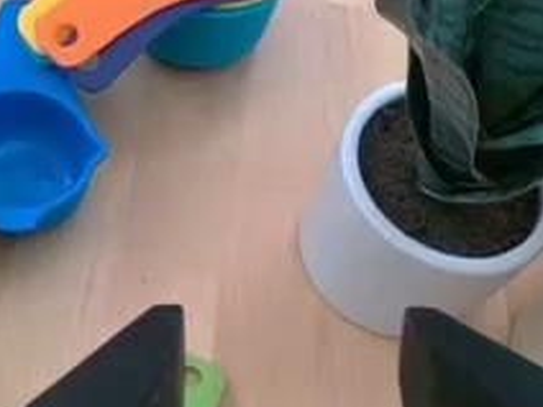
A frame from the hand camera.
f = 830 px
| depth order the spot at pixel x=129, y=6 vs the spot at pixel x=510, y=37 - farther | the spot at pixel x=129, y=6 |
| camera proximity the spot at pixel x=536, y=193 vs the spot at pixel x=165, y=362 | the spot at pixel x=165, y=362 |
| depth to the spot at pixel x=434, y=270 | 0.32 m |
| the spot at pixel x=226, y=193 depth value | 0.41 m |
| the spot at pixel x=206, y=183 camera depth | 0.41 m |
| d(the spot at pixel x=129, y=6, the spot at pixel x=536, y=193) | 0.19 m |
